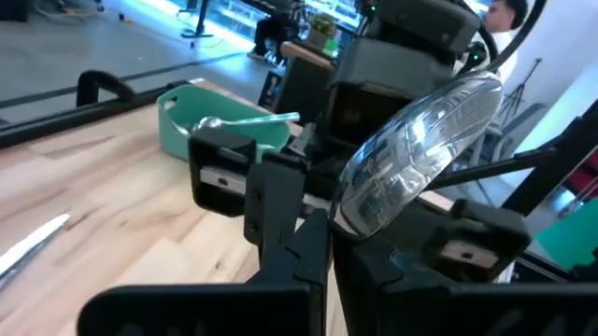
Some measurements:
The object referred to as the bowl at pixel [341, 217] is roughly 6.0cm long.
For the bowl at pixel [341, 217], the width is 1.9cm.
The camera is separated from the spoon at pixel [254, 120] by 54.1cm.
